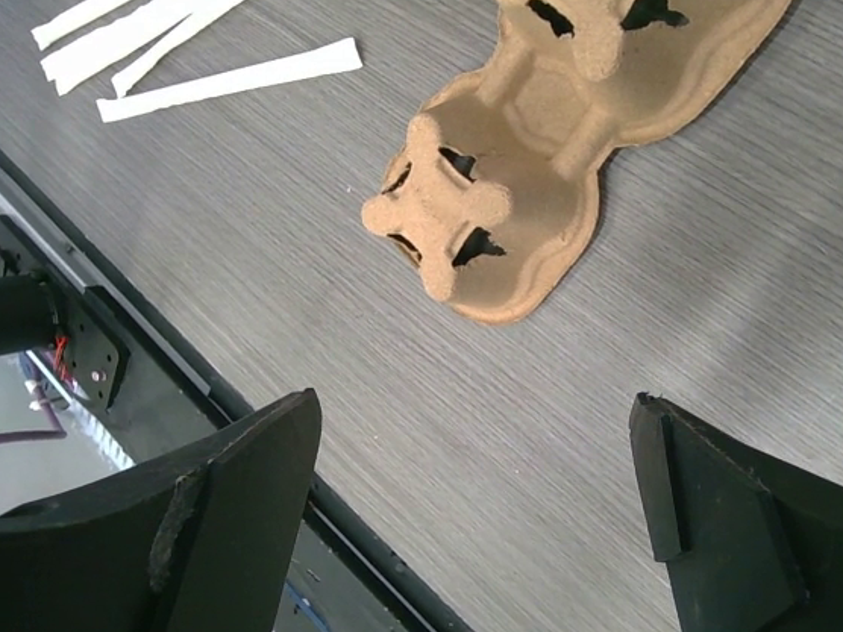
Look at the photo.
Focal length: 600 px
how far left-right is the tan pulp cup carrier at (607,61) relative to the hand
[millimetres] Right 42 millimetres.
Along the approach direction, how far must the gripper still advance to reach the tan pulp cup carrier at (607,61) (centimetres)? Around 11.3 centimetres.
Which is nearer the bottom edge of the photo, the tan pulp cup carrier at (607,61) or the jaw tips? The jaw tips.
